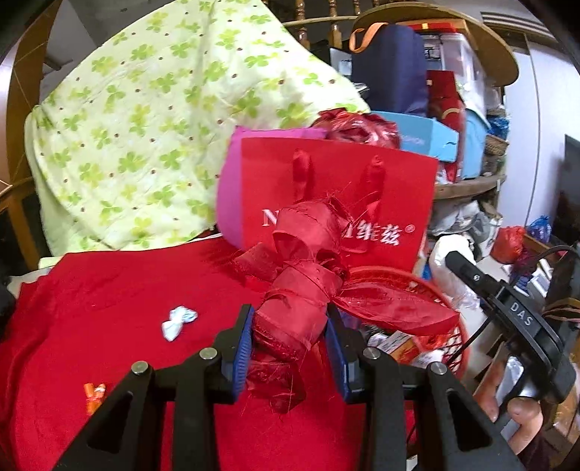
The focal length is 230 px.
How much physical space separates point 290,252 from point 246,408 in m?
0.292

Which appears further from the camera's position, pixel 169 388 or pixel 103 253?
pixel 103 253

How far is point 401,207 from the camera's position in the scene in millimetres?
363

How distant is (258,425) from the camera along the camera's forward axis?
241 millimetres

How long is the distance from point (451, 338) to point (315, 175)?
343mm

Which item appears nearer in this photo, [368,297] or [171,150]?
[368,297]

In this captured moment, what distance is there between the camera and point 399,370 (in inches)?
2.45

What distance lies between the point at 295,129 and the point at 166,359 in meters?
0.564

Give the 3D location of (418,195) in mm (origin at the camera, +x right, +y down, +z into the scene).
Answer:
(218, -72, 346)

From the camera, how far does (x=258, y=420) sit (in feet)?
0.819

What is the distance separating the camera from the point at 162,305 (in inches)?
18.36

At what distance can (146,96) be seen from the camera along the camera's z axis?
0.725 metres

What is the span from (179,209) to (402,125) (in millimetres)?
865

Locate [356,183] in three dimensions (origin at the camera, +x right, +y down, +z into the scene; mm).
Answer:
(110, -88, 366)

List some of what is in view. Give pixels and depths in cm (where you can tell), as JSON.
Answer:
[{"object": "red cloth", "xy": [99, 294], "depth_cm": 47.3}, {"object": "red ribbon wad", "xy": [300, 294], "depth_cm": 10.5}, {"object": "orange scrap", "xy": [93, 397]}, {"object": "pale blue wrapper", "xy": [178, 322], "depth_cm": 39.0}, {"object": "basket", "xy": [449, 333]}]

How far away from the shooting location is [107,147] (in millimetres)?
702

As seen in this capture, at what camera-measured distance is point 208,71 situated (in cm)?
67.3

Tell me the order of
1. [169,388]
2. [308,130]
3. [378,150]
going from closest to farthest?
[169,388], [378,150], [308,130]
